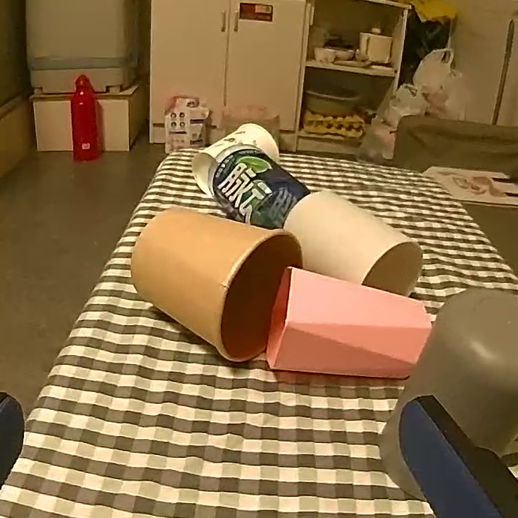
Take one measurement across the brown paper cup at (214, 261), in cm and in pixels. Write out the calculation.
True size ≈ 7.3 cm
Endpoints: (186, 328), (232, 221)
Apparent size = √((232 - 186)² + (328 - 221)²) = 116 px
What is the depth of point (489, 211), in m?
1.011
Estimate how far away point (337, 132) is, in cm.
213.7
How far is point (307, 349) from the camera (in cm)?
26.2
